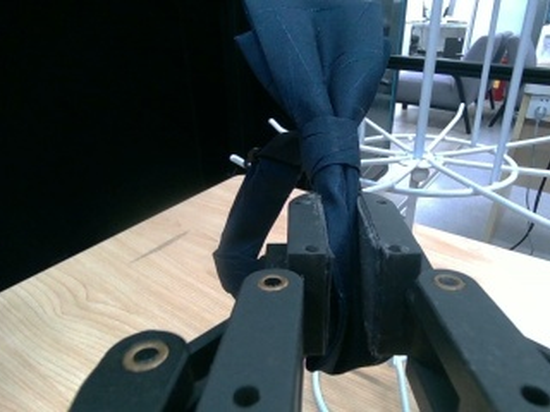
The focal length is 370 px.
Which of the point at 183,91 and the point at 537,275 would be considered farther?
the point at 183,91

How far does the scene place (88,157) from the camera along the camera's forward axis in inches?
45.54

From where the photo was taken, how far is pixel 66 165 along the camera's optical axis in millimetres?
1115

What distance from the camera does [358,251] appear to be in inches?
3.61

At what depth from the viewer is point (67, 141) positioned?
3.606 ft

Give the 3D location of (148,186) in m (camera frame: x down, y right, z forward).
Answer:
(-0.070, -0.440, 1.358)

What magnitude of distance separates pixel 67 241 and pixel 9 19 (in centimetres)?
60.1

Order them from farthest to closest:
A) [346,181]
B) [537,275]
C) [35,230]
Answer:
[35,230], [537,275], [346,181]

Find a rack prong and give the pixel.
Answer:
[545,220]

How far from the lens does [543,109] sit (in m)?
1.17

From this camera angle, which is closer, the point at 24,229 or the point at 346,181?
the point at 346,181

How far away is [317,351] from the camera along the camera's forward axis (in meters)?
0.08

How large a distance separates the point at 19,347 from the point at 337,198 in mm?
389

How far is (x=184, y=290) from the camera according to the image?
420 millimetres

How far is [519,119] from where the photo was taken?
4.042ft

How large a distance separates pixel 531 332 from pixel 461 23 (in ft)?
15.18

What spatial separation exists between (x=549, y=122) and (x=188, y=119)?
1.26m

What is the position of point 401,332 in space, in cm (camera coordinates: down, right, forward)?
(2.7, 2.7, 7.7)
